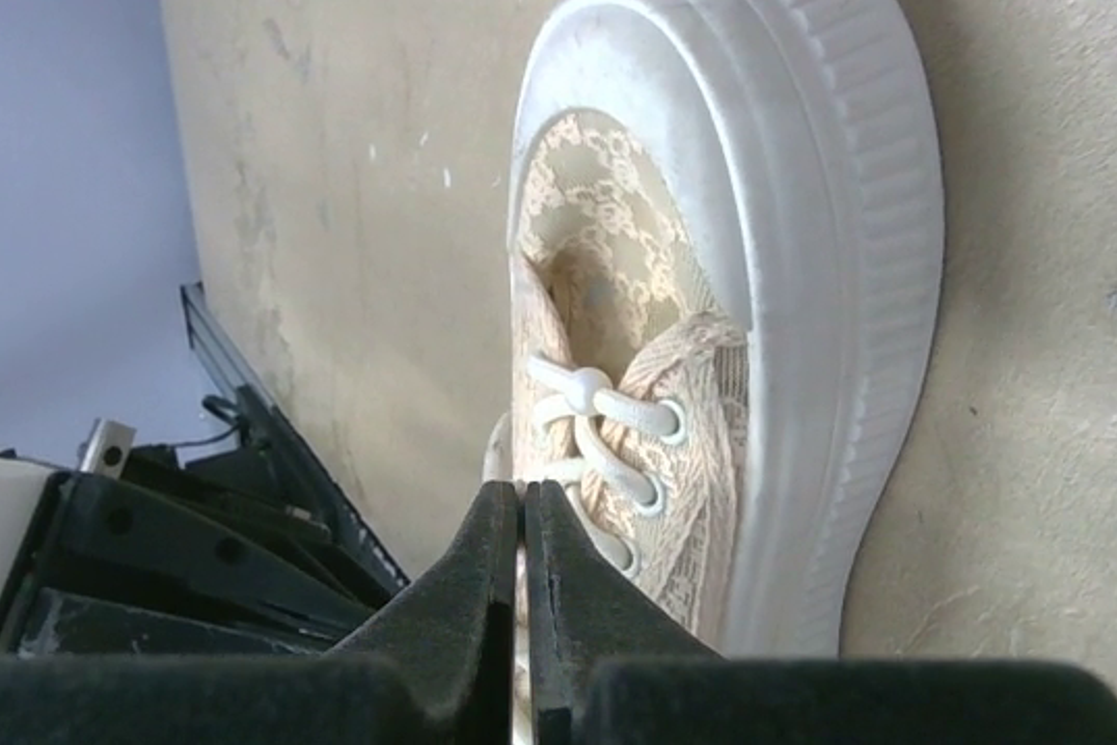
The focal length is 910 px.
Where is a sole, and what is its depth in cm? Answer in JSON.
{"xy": [725, 36], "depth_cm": 14.3}
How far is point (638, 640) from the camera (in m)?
0.081
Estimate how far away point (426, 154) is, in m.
0.344
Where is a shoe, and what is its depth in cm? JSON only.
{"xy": [725, 175], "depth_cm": 14.8}
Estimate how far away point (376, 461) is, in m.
0.483
